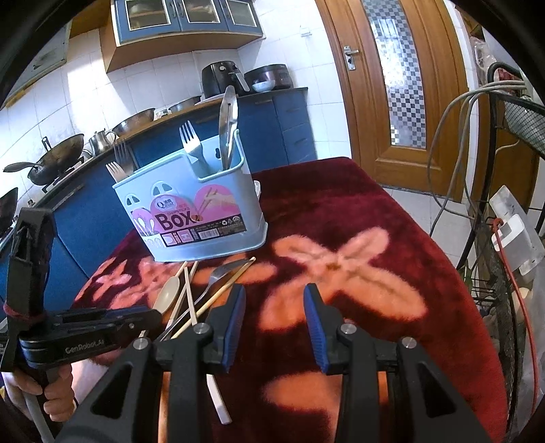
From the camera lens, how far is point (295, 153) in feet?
4.41

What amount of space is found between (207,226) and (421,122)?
4.698 feet

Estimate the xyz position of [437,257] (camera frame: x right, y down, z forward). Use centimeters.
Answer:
(17.4, 2.2, 17.0)

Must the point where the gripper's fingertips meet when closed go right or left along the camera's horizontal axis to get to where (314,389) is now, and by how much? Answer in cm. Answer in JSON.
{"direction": "right", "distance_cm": 2.6}

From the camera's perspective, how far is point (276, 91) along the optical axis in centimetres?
102.6

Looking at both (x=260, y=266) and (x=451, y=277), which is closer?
(x=451, y=277)

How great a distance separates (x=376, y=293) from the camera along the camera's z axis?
159 millimetres

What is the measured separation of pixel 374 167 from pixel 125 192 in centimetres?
152.5

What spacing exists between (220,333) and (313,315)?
44 mm

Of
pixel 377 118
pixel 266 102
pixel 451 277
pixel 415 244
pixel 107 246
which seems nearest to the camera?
pixel 451 277

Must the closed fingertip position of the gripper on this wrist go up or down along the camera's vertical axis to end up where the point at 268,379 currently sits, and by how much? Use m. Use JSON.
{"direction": "down", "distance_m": 0.066}

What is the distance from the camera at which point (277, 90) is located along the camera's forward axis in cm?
103.1

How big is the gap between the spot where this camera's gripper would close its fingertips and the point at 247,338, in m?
0.06

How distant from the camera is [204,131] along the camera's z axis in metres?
0.78

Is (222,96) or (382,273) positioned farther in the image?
(222,96)

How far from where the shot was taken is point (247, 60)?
50.86 inches

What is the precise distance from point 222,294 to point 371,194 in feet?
0.88

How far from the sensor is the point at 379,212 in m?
0.26

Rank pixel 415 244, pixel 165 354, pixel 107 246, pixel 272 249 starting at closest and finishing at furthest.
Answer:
pixel 165 354 → pixel 415 244 → pixel 272 249 → pixel 107 246

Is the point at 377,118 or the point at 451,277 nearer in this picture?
the point at 451,277

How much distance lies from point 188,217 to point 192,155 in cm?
8.9

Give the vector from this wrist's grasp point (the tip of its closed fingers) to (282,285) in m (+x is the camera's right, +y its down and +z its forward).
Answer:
(0.008, 0.010, 0.071)

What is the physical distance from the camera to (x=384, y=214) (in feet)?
0.84

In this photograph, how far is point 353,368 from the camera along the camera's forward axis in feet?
0.18

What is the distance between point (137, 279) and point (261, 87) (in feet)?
4.04

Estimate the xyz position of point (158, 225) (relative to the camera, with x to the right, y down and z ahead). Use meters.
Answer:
(-0.154, -0.016, 0.252)

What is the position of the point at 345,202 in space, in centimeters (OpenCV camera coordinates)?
(11.0, -5.2, 30.3)
